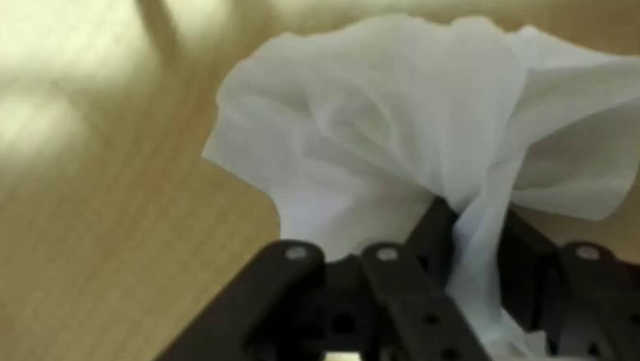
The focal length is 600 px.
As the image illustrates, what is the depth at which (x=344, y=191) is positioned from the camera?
0.165 metres

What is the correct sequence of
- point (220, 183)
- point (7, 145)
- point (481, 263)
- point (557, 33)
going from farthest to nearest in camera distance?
1. point (7, 145)
2. point (220, 183)
3. point (557, 33)
4. point (481, 263)

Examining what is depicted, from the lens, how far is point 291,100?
0.522ft

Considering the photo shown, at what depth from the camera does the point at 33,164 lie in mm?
224

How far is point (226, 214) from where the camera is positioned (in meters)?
0.201

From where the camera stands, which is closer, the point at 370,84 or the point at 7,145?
the point at 370,84

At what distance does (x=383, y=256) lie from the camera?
122 millimetres

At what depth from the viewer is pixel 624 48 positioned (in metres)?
0.141

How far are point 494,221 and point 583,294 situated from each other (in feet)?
0.123

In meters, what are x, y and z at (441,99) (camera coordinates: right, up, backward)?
(0.030, 0.020, -0.146)

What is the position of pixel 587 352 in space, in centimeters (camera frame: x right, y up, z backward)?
(4.4, -2.8, -9.5)

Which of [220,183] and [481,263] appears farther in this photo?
[220,183]

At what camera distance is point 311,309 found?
109mm

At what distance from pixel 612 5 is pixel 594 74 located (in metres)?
0.017

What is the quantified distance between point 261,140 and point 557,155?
0.079 metres

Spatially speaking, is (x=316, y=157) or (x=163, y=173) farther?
(x=163, y=173)

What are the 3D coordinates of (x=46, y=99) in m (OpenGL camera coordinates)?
(-0.093, 0.028, -0.212)

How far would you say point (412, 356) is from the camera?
0.090 metres

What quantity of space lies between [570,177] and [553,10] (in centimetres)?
4.3

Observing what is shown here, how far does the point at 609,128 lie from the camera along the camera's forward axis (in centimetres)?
14.6

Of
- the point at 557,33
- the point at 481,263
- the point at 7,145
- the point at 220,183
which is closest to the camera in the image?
the point at 481,263

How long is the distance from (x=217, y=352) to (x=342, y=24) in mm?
100

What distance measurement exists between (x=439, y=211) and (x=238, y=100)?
0.062 metres
